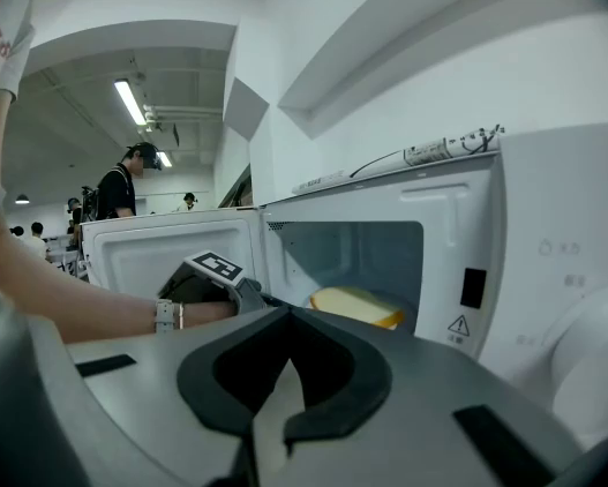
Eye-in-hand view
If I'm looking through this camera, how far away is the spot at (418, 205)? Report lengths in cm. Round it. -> 10 cm or so.
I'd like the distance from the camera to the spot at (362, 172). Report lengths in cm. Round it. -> That's 14 cm.
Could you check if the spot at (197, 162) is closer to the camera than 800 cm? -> yep
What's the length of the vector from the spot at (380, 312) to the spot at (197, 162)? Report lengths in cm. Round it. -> It's about 581 cm.
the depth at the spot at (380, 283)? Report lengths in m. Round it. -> It's roughly 0.45 m from the lens.
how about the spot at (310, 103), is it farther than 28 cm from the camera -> yep
